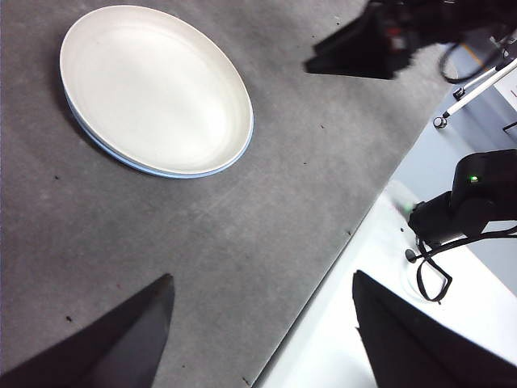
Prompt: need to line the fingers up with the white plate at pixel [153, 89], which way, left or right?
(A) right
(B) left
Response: (B)

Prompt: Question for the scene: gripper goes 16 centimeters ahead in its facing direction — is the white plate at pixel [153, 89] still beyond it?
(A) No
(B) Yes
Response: (B)

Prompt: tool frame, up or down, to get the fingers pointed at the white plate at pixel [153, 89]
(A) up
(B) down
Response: (A)

